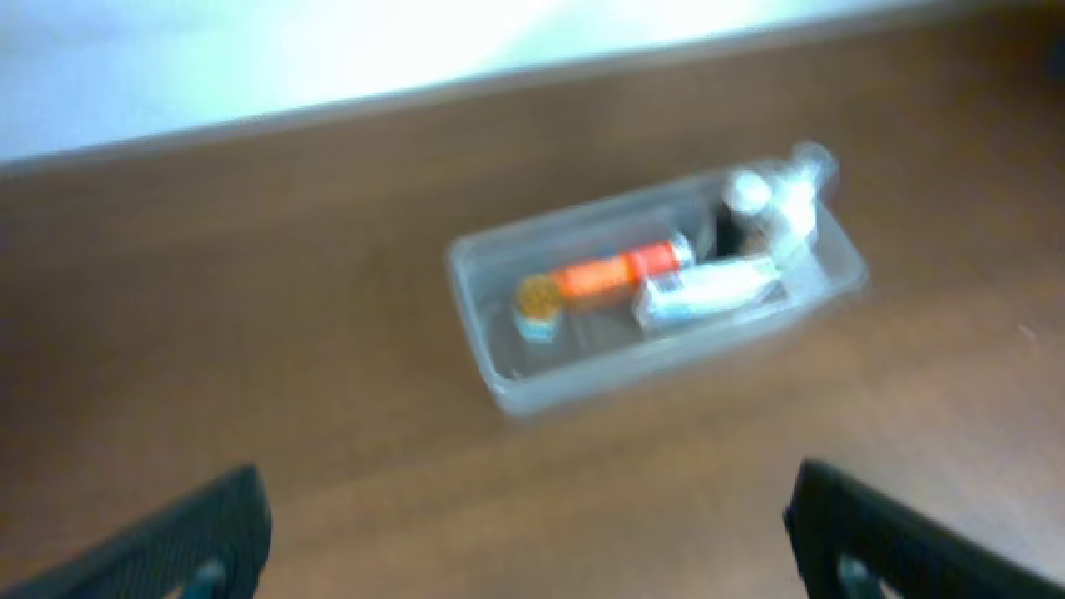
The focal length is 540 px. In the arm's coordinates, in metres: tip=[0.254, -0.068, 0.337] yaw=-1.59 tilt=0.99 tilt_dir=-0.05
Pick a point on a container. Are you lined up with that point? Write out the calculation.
Container: pixel (604, 351)
Spot straight below the gripper: (510, 590)
Offset right in the picture ~ 0.079 m
Offset up in the picture ~ 0.193 m
Picture right, in the arm's axes = (cos(yaw), sin(yaw)) = (cos(-1.59), sin(-1.59)) = (-0.019, -1.000)
Picture up, in the arm's axes = (-sin(yaw), cos(yaw)) = (1.000, -0.019)
Move = offset right * picture right + offset up * picture up = 0.079 * (-0.019, -1.000) + 0.193 * (1.000, -0.019) = (0.191, -0.083) m
Target = tip + move = (0.254, -0.068) + (0.191, -0.083) = (0.445, -0.151) m
Distance to move = sqrt(0.191**2 + (-0.083)**2) = 0.208 m
Lined up (within 0.02 m)? 0.208 >= 0.02, so no
